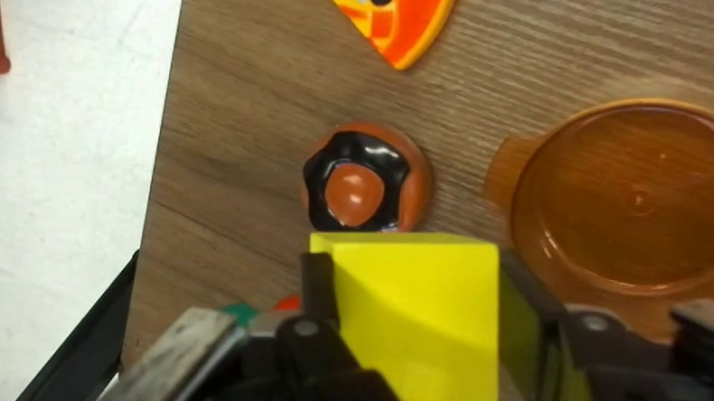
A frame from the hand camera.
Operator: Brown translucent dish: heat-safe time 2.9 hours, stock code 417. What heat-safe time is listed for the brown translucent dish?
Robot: The listed heat-safe time is 2.9 hours.
Operator: What's the depth to the spot at (82, 62)? Don't use digits.
Robot: one thousand two hundred thirty-seven millimetres
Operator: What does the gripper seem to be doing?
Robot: Holding or moving a block
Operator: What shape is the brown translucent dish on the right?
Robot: It is round, with a small tab-like handle on its side.
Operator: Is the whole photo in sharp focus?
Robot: No, the image is somewhat soft, and the gripper parts near the bottom are blurry.
